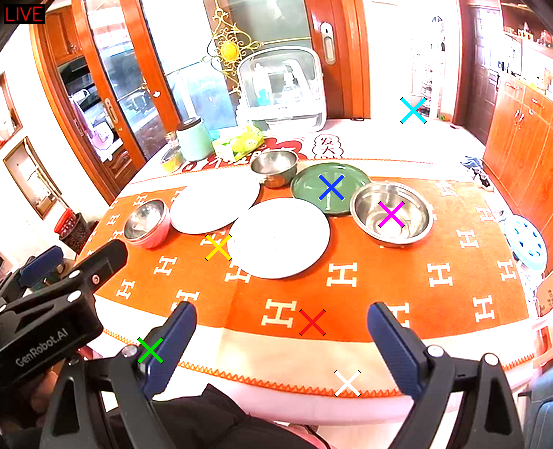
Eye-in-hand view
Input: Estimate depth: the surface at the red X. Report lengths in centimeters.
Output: 29.8 centimeters
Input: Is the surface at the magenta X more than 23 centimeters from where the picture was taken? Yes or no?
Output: yes
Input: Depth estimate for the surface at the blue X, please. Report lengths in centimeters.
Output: 48.2 centimeters
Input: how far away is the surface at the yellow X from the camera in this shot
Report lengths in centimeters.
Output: 43.2 centimeters
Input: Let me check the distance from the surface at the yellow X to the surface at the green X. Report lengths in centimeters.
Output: 36.7 centimeters
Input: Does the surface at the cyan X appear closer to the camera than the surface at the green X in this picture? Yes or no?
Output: no
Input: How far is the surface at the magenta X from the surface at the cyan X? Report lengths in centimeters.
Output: 318.1 centimeters
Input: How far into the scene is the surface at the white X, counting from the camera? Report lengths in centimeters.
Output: 22.7 centimeters
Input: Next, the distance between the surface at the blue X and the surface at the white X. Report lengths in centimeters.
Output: 38.3 centimeters
